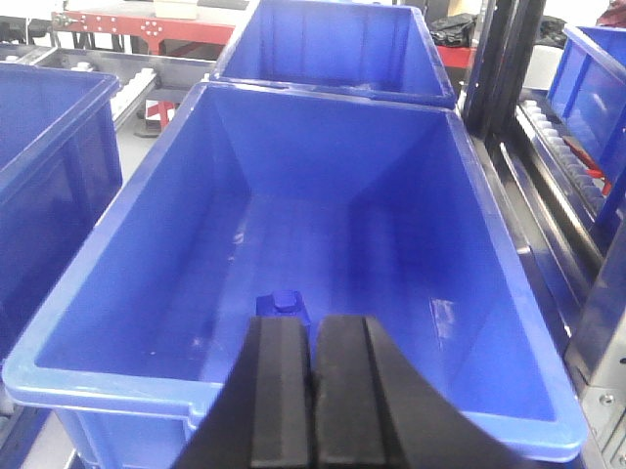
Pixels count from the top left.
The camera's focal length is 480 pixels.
Depth order question: does the point at (306, 345) come after the point at (322, 41) going away from the camera? No
the point at (473, 299) further than 30 cm from cam Yes
Depth of the point at (402, 36) from the viewer in cm? Leave out the unit. 102.6
Which of the two, the point at (13, 130) or the point at (118, 213), is further from the camera? point at (13, 130)
what depth is the point at (317, 173) at
Give it in cm. Leave out the unit. 71.6
